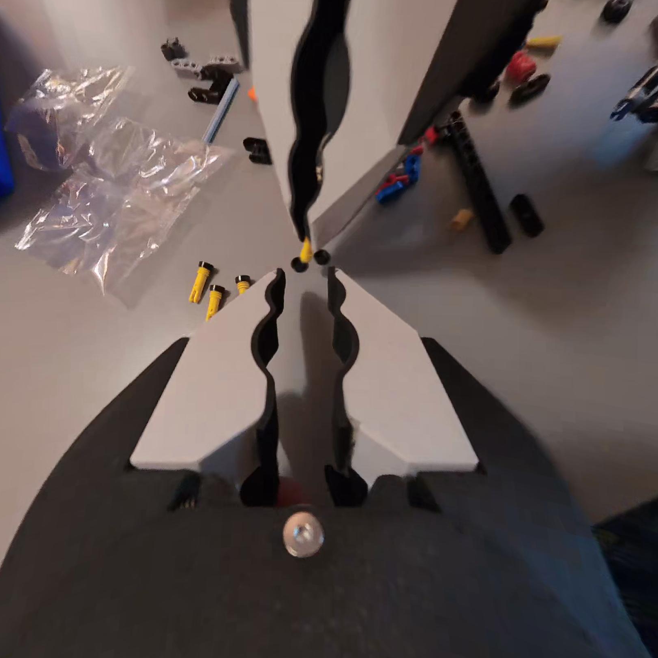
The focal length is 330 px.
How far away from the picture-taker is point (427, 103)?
80 millimetres

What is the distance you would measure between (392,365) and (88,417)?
15.7 cm

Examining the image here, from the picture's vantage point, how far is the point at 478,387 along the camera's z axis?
83 millimetres

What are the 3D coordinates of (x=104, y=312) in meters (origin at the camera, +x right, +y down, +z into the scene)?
(-0.124, -0.010, 0.172)

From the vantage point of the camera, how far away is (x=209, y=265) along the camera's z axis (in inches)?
6.64

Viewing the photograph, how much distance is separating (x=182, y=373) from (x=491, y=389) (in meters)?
0.129

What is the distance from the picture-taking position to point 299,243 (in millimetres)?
176

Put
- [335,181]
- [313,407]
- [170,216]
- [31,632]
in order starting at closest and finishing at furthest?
[31,632] < [335,181] < [313,407] < [170,216]

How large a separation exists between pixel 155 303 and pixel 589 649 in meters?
0.187

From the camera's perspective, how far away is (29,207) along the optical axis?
194 millimetres

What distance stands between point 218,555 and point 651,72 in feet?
0.822

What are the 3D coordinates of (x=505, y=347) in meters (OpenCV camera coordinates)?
(0.079, 0.007, 0.155)

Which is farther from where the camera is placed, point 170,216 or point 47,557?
point 170,216

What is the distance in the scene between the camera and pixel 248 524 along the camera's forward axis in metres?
0.052

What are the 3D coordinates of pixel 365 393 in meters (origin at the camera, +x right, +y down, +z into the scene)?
(0.008, 0.015, 0.079)

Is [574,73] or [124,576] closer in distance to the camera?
[124,576]

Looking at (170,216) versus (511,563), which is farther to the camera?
(170,216)

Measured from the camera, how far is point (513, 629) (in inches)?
1.78

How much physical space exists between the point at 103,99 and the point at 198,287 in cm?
16.6

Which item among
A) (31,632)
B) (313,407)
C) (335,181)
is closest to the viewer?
(31,632)

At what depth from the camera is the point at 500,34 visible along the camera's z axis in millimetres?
67

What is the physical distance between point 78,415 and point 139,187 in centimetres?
13.5

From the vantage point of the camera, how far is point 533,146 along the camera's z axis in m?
0.180
